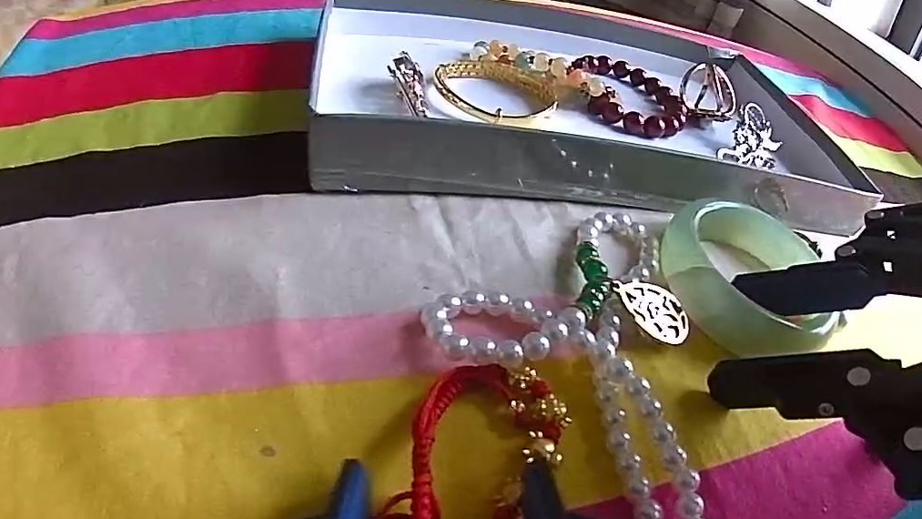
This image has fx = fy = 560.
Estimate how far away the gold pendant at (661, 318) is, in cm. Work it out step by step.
Physical size ≈ 2.6 cm
Edge pixels: (634, 281), (680, 343)
Apparent size = √((680 − 634)² + (343 − 281)²) = 77 px
Depth = focal length × physical size / apparent size = 560 × 2.6 / 77 = 18.9 cm
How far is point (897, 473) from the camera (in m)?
0.107
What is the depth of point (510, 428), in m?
0.150
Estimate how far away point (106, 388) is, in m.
0.137
